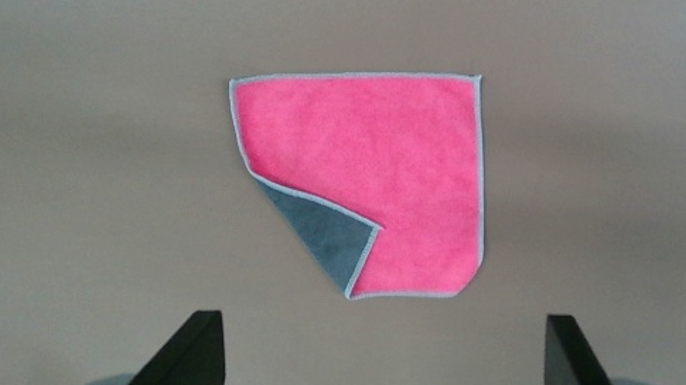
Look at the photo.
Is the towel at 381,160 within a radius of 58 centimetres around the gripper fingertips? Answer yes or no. yes
